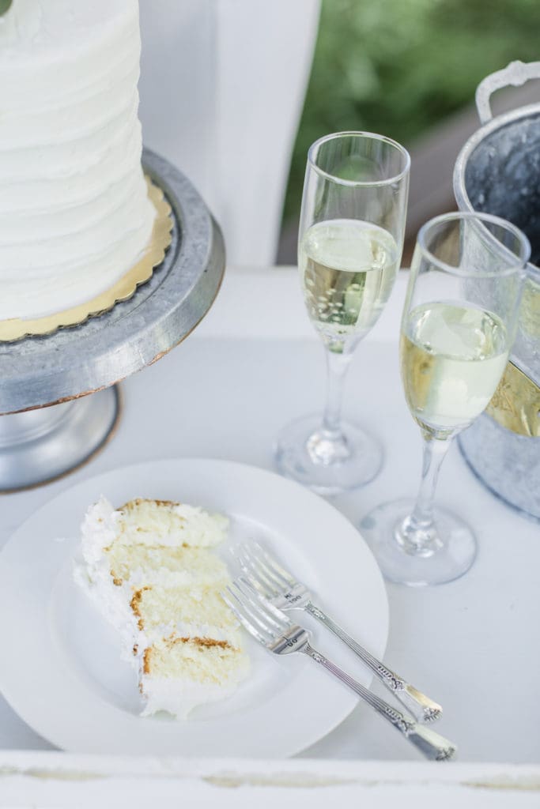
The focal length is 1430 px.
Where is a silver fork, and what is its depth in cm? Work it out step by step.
Location: (299, 641)
Edge pixels: (224, 591), (451, 757)
Apparent size = √((451 - 224)² + (757 - 591)²) = 281 px
True size ≈ 14.9 cm
Distance = focal length × true size / apparent size = 1430 × 14.9 / 281 = 75.8 cm
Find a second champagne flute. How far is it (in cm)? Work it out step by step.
Location: (344, 292)
Edge pixels: (322, 494), (361, 132)
Apparent size = √((361 - 322)² + (494 - 132)²) = 364 px
True size ≈ 20.6 cm
Distance = focal length × true size / apparent size = 1430 × 20.6 / 364 = 80.9 cm
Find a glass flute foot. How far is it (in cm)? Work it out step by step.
Location: (413, 557)
Edge pixels: (360, 530), (473, 560)
Apparent size = √((473 - 360)² + (560 - 530)²) = 117 px
True size ≈ 6.9 cm
Distance = focal length × true size / apparent size = 1430 × 6.9 / 117 = 84.3 cm
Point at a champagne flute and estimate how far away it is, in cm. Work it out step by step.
Location: (447, 378)
Edge pixels: (412, 581), (480, 216)
Apparent size = √((480 - 412)² + (581 - 216)²) = 371 px
True size ≈ 19.1 cm
Distance = focal length × true size / apparent size = 1430 × 19.1 / 371 = 73.6 cm
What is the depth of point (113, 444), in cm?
90.7
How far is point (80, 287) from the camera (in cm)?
81.6
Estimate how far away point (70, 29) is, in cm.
74.9
